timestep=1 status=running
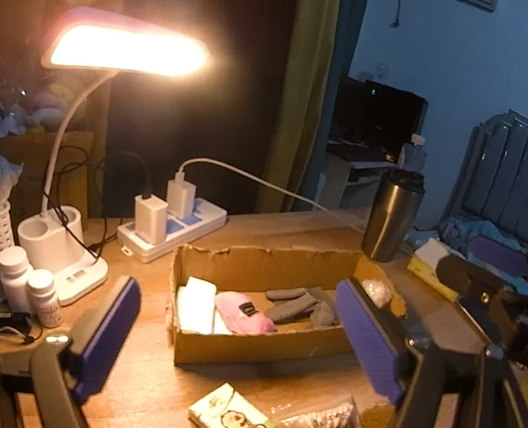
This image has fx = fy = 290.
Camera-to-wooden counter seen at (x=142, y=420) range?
18.8 cm.

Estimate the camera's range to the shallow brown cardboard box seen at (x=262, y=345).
25.1 cm.

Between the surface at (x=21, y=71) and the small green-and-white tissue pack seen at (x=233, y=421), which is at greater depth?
The surface at (x=21, y=71).

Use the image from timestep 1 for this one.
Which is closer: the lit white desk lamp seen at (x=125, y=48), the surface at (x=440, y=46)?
The lit white desk lamp seen at (x=125, y=48).

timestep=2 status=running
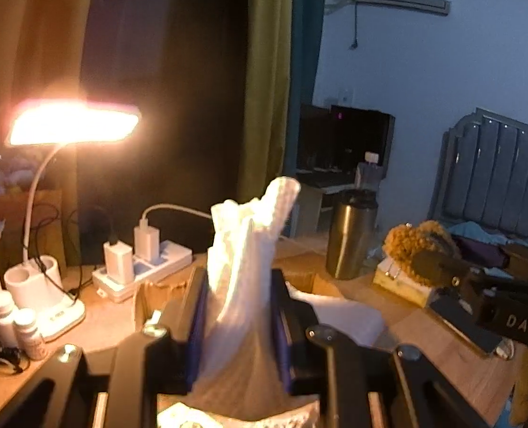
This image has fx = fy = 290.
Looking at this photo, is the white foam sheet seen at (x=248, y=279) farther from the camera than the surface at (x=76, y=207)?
Nope.

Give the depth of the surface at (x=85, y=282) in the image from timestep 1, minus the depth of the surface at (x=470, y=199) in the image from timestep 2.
-145.9 cm.

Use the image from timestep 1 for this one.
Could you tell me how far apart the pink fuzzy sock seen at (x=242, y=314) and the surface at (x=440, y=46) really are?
228.3 cm.

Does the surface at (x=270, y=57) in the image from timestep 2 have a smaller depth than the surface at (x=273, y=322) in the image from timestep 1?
Nope.

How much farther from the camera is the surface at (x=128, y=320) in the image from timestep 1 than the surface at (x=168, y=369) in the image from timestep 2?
3.1 cm.

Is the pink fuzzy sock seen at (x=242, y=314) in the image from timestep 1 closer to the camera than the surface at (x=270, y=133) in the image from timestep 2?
Yep.

